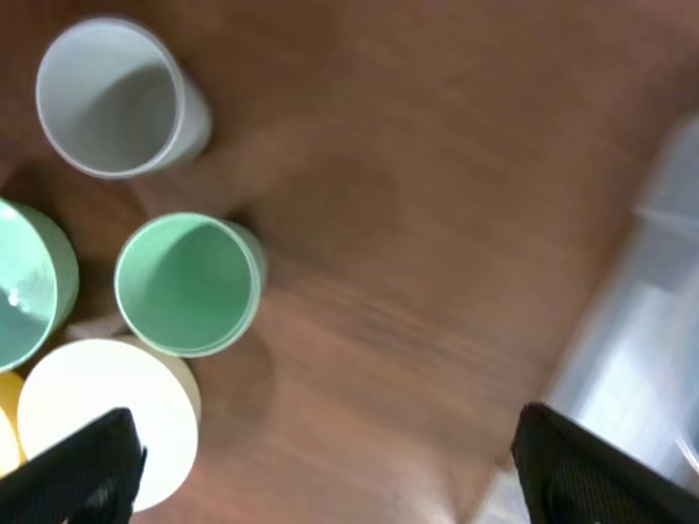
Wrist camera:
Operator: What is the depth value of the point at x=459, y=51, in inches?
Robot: It's roughly 12.3 inches from the lens.
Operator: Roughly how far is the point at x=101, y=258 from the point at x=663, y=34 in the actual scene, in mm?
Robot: It comes to 408 millimeters.
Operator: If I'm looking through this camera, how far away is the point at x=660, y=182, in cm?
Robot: About 31.9 centimeters from the camera.
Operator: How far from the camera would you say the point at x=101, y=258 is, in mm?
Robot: 336 millimeters, roughly.
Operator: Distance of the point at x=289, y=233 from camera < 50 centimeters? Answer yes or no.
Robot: Yes
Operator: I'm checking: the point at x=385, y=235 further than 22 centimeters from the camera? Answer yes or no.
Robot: Yes
